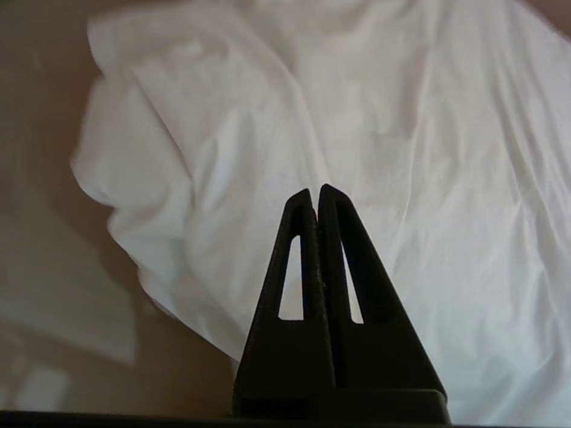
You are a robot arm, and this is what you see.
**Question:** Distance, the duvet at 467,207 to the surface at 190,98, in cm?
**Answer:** 43.5 cm

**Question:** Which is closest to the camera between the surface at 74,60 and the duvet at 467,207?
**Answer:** The duvet at 467,207

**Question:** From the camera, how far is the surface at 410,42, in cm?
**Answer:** 80.9 cm

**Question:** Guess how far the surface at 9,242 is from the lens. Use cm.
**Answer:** 85.3 cm

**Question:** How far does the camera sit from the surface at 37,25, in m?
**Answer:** 1.101 m

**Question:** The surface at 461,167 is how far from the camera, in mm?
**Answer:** 638 mm

